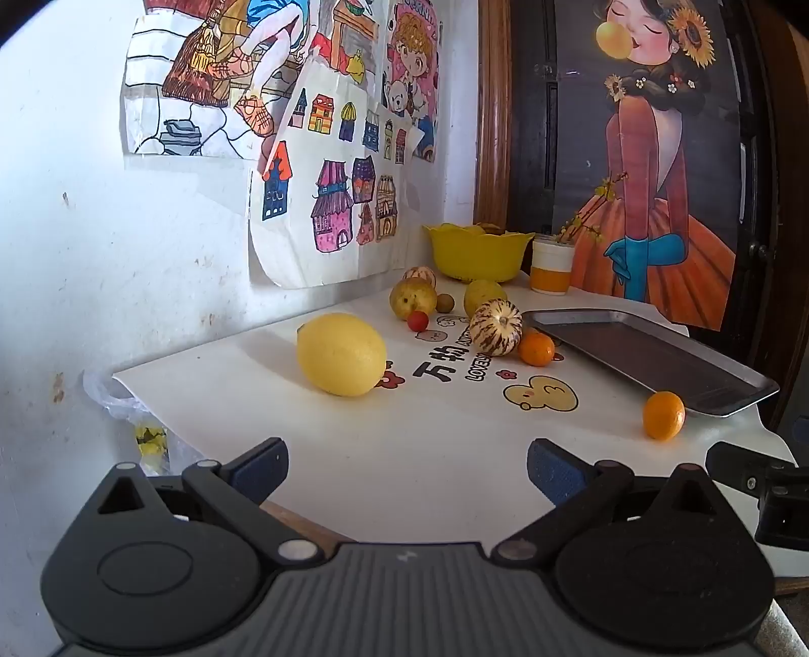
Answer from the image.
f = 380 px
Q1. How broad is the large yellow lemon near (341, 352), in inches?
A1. Around 2.3 inches across.

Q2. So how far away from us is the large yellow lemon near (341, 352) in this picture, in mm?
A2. Around 232 millimeters.

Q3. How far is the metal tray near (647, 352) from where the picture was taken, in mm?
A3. Maybe 370 millimeters.

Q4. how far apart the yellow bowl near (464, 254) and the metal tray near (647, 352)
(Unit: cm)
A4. Roughly 35.8 centimeters.

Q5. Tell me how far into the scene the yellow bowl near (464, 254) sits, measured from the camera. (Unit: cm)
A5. It's roughly 63.0 centimeters from the lens.

